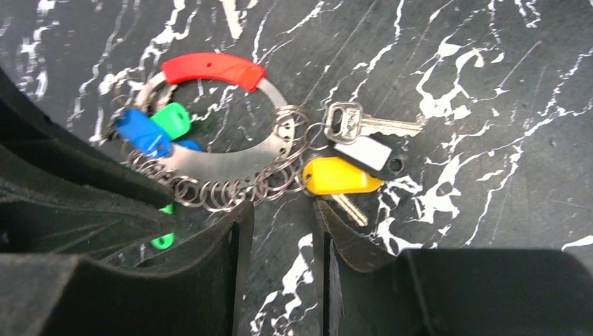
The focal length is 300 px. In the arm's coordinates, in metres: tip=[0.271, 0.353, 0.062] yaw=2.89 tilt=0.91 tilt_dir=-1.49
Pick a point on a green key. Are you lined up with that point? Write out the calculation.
Green key: at (171, 118)
Spot straight below the gripper: (312, 196)
Error right in the picture ≈ -0.096 m
Error up in the picture ≈ 0.053 m
Picture right, in the arm's axes = (cos(yaw), sin(yaw)) = (cos(2.89), sin(2.89)) = (-0.969, 0.249)
Picture up, in the arm's axes = (-sin(yaw), cos(yaw)) = (-0.249, -0.969)
Move = error right * picture right + error up * picture up = -0.096 * (-0.969, 0.249) + 0.053 * (-0.249, -0.969) = (0.080, -0.075) m
Target = tip + move = (0.271, 0.353) + (0.080, -0.075) = (0.351, 0.278) m
Distance to move = sqrt(0.080^2 + (-0.075)^2) = 0.110 m
Lined up (within 0.02 m)? 0.110 >= 0.02, so no
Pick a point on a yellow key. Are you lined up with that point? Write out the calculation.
Yellow key: at (332, 178)
Spot straight below the gripper: (312, 196)
Error right in the picture ≈ 0.015 m
Error up in the picture ≈ 0.012 m
Picture right, in the arm's axes = (cos(yaw), sin(yaw)) = (cos(2.89), sin(2.89)) = (-0.969, 0.249)
Picture up, in the arm's axes = (-sin(yaw), cos(yaw)) = (-0.249, -0.969)
Move = error right * picture right + error up * picture up = 0.015 * (-0.969, 0.249) + 0.012 * (-0.249, -0.969) = (-0.018, -0.008) m
Target = tip + move = (0.271, 0.353) + (-0.018, -0.008) = (0.253, 0.345) m
Distance to move = sqrt((-0.018)^2 + (-0.008)^2) = 0.01970 m
Lined up (within 0.02 m)? 0.01970 < 0.02, so yes
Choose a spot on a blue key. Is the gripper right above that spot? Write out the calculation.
Blue key: at (138, 129)
Spot straight below the gripper: (312, 196)
Error right in the picture ≈ -0.124 m
Error up in the picture ≈ 0.046 m
Picture right, in the arm's axes = (cos(yaw), sin(yaw)) = (cos(2.89), sin(2.89)) = (-0.969, 0.249)
Picture up, in the arm's axes = (-sin(yaw), cos(yaw)) = (-0.249, -0.969)
Move = error right * picture right + error up * picture up = -0.124 * (-0.969, 0.249) + 0.046 * (-0.249, -0.969) = (0.109, -0.075) m
Target = tip + move = (0.271, 0.353) + (0.109, -0.075) = (0.380, 0.278) m
Distance to move = sqrt(0.109^2 + (-0.075)^2) = 0.132 m
Lined up (within 0.02 m)? 0.132 >= 0.02, so no
